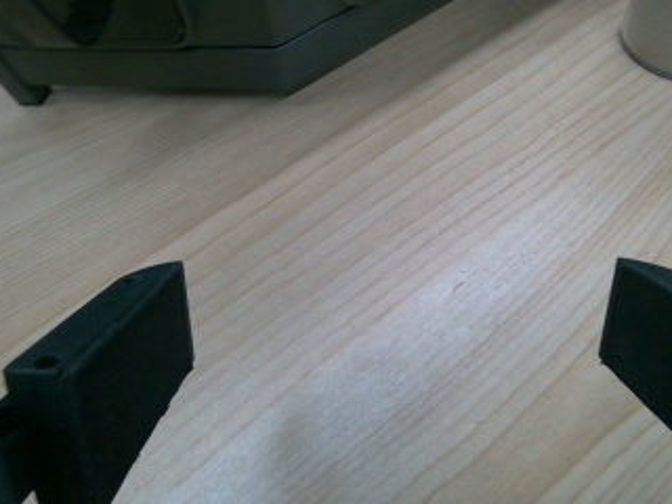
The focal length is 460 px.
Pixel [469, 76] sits 21 cm from the camera.
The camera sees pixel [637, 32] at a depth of 19 cm.
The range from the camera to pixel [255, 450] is 14 cm.
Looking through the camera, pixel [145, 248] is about 18 cm away.
